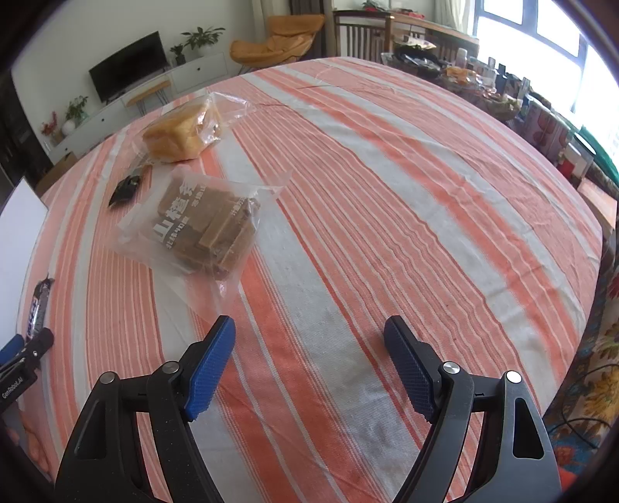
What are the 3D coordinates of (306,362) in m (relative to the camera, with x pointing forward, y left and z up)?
(0.111, 0.000, -0.053)

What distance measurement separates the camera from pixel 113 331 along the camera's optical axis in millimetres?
124

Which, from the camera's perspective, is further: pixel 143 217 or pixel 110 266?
pixel 143 217

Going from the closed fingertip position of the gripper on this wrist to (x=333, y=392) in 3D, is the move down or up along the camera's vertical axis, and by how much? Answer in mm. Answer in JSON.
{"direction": "down", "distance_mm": 30}

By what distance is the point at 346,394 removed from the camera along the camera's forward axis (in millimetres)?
101

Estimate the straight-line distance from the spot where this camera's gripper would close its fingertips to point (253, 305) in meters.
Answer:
0.03

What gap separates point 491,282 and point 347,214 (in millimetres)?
111

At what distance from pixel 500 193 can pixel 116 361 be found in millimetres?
344

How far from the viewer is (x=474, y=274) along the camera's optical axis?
0.415ft

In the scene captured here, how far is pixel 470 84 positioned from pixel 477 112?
23.1cm

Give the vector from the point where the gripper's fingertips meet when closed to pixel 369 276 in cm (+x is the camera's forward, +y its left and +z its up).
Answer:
(0.5, -3.5, 2.5)

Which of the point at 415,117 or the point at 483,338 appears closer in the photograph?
the point at 483,338

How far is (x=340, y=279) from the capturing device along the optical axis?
0.14 metres

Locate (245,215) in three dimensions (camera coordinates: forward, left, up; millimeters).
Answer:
(152, 40, 27)

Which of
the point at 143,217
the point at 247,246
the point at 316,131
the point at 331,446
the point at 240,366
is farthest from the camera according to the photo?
the point at 316,131

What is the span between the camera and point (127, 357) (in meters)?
0.11

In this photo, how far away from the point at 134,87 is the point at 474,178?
2.91 m

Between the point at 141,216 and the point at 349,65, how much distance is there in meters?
0.51

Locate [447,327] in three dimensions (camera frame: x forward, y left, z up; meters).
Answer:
(0.112, -0.079, -0.039)

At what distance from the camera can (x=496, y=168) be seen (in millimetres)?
184

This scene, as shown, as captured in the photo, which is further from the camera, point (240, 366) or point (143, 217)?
point (143, 217)

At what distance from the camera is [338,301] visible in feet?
0.42

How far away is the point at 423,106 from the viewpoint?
10.44 inches

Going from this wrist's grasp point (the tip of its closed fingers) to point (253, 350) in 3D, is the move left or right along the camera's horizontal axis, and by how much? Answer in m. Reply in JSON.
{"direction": "left", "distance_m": 0.029}

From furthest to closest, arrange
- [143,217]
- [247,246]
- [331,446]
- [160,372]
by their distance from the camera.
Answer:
[143,217]
[247,246]
[331,446]
[160,372]

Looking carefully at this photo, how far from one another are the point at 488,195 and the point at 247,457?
259mm

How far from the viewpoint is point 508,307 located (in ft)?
0.36
